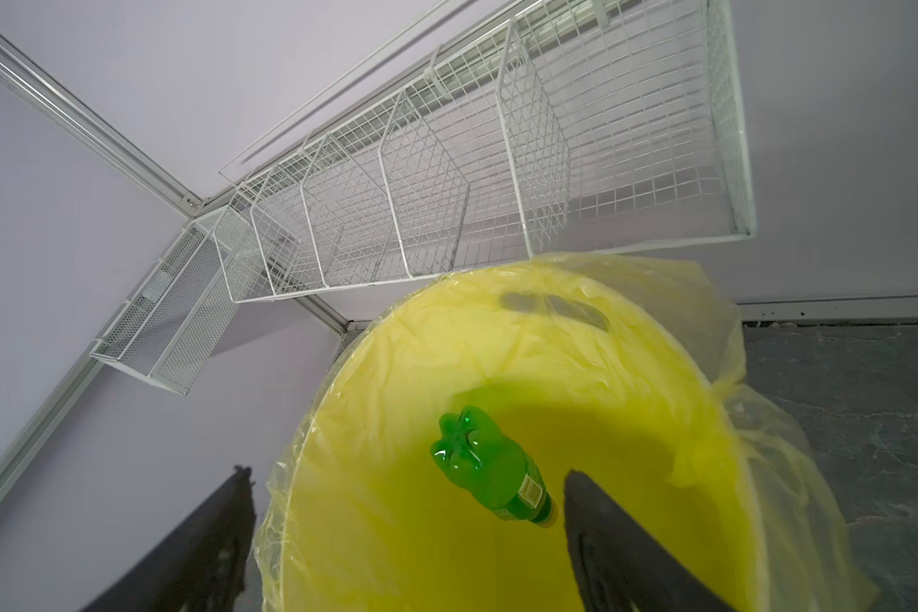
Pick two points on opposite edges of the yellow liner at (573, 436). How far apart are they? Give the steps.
Physical span: about 28.1 cm
Edge pixels: (294, 436), (804, 436)
Span in the image = 804 - 294 = 510 px
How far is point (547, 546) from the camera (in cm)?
34.7
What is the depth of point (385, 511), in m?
0.313
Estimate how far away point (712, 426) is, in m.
0.146
